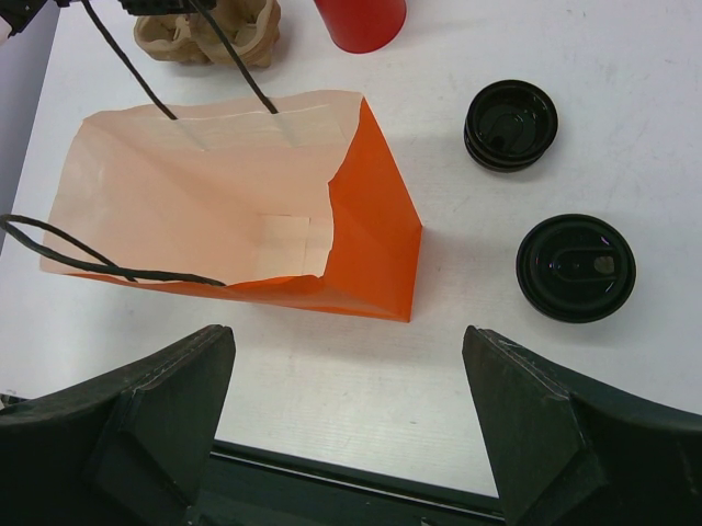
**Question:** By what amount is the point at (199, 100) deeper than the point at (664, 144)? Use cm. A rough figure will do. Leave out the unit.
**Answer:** 20

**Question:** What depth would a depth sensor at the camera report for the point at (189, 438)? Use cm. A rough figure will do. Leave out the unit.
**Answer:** 11

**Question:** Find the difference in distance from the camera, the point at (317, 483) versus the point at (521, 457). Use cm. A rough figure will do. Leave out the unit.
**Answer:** 37

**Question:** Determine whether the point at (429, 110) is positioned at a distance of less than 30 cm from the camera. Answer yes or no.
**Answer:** no

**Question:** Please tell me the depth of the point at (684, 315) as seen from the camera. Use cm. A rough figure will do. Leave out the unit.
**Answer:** 39

